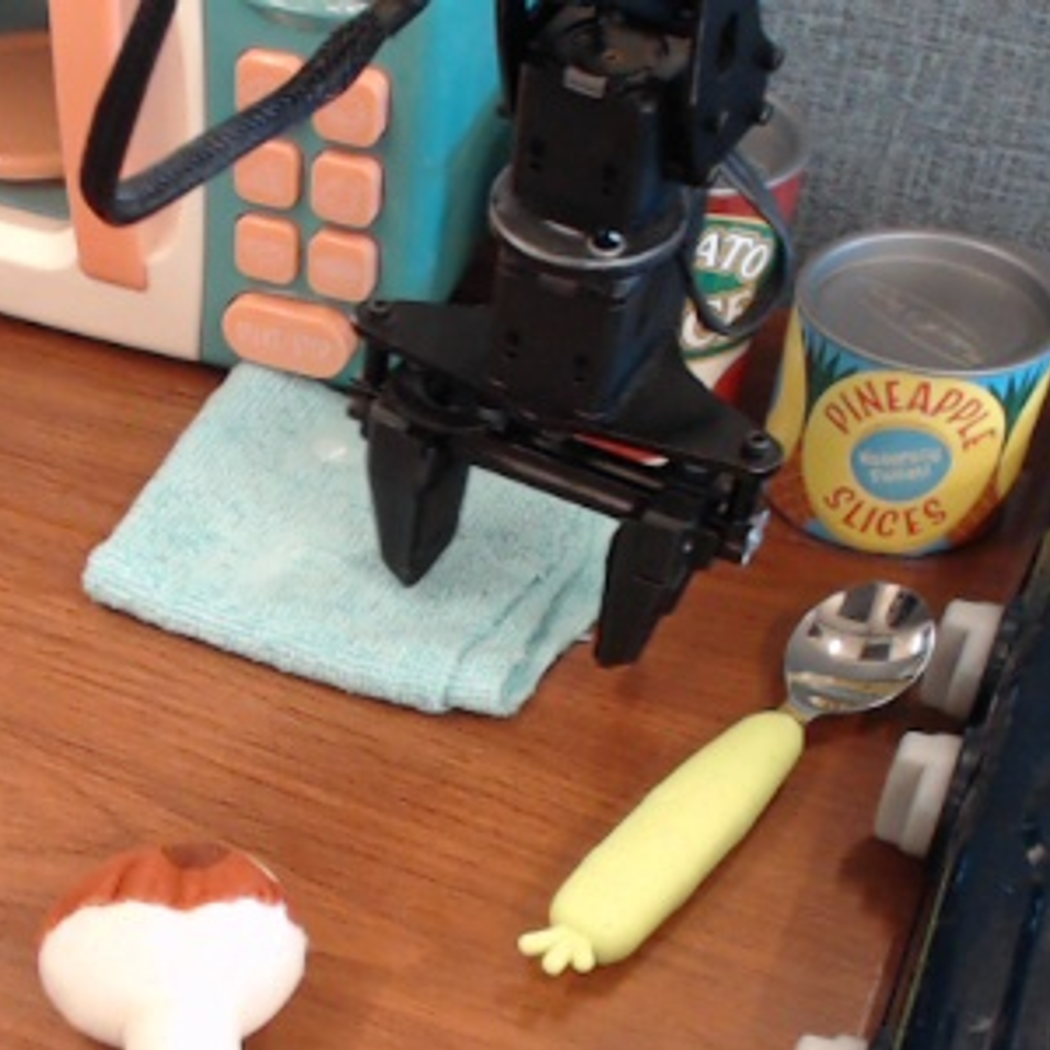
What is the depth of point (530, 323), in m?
0.450
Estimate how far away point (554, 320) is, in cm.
44.6
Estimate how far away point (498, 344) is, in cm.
45.9
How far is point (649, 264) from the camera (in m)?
0.427
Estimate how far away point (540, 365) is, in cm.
45.6
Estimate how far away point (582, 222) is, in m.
0.426
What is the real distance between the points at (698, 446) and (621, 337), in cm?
2.9
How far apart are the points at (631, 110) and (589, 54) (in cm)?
1.5
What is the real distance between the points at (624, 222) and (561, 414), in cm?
5.1
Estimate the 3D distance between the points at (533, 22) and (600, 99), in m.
0.028
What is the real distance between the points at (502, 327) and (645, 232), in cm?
3.9
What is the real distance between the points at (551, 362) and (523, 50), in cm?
6.8
